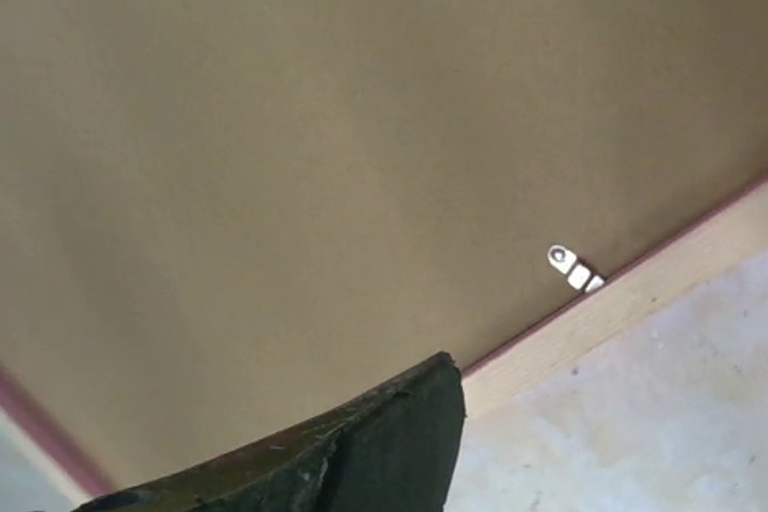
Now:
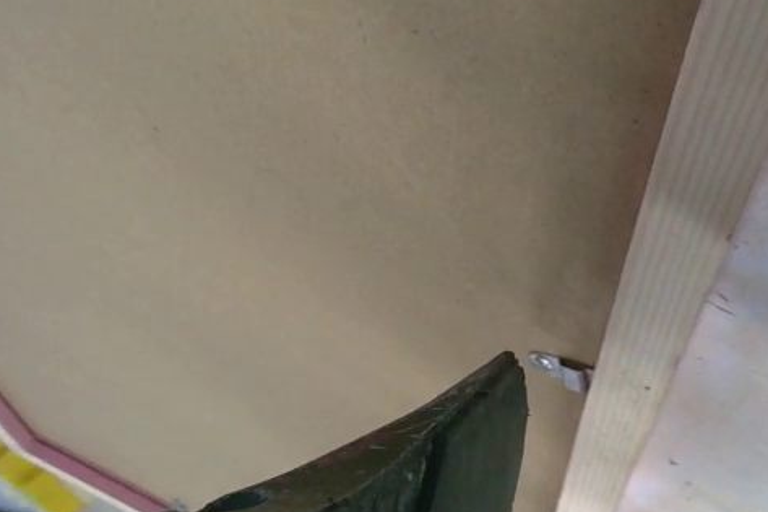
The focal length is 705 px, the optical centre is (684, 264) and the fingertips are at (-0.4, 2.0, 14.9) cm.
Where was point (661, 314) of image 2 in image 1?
[680, 270]
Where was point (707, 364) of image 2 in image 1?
[664, 310]
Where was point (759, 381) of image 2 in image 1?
[689, 334]
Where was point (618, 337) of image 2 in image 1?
[647, 270]
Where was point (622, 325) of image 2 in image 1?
[655, 266]
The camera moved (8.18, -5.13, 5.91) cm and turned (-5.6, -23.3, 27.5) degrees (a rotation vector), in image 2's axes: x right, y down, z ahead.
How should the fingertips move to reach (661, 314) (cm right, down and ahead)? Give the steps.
Match in image 1: (680, 270)
Lens distortion: small
Without the rotation = (680, 270) rotated by (5.6, 23.3, -27.5) degrees = (958, 129)
Shift in x = 958 - 661 = 297 px
Pixels from centre = 958 - 684 = 274 px
Depth = (focal length * move right - pixels from centre * move ahead) / shift = (705 * 8.18 - 274 * 5.91) / 297 = (5766.9 - 1619.34) / 297 = 4147.56 / 297 = 14.0 cm
Right of the camera = (x - centre x) * depth / focal length = (661 - 684) * 14.0 / 705 = -0.5 cm
Down from the camera = (y - centre y) * depth / focal length = (314 - 264) * 14.0 / 705 = 1.0 cm
Offset = (right, down, depth) - fingertips = (-0.5, 1.0, 14.0) - (-0.4, 2.0, 14.9) = (-0.1, -1.0, -0.9) cm
Is that point where the fingertips would close? maybe
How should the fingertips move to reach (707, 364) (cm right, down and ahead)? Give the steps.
Match in image 1: (664, 310)
Lens distortion: small
Without the rotation = (664, 310) rotated by (5.6, 23.3, -27.5) degrees = (961, 176)
Shift in x = 961 - 707 = 254 px
Pixels from centre = 961 - 684 = 277 px
Depth = (focal length * move right - pixels from centre * move ahead) / shift = (705 * 8.18 - 277 * 5.91) / 254 = (5766.9 - 1637.07) / 254 = 4129.83 / 254 = 16.3 cm
Right of the camera = (x - centre x) * depth / focal length = (707 - 684) * 16.3 / 705 = 0.5 cm
Down from the camera = (y - centre y) * depth / focal length = (364 - 264) * 16.3 / 705 = 2.3 cm
Offset = (right, down, depth) - fingertips = (0.5, 2.3, 16.3) - (-0.4, 2.0, 14.9) = (0.9, 0.3, 1.4) cm
Is that point where the fingertips would close? maybe
